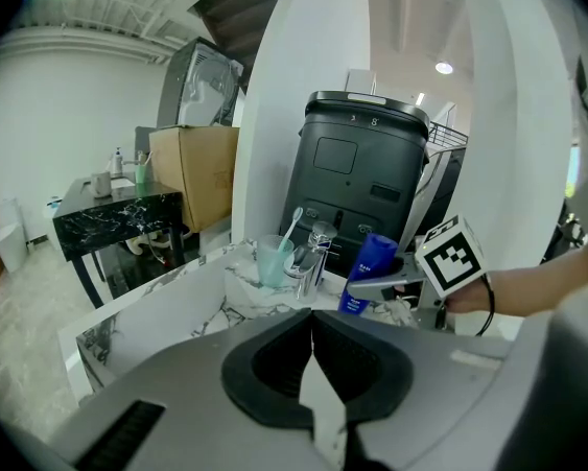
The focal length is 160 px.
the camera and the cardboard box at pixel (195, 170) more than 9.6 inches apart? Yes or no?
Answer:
yes
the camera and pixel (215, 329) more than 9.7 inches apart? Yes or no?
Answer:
yes
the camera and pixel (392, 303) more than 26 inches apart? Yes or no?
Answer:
no
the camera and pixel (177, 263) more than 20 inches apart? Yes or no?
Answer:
yes
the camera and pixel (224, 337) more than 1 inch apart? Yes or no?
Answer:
yes
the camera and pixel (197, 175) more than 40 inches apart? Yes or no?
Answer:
no
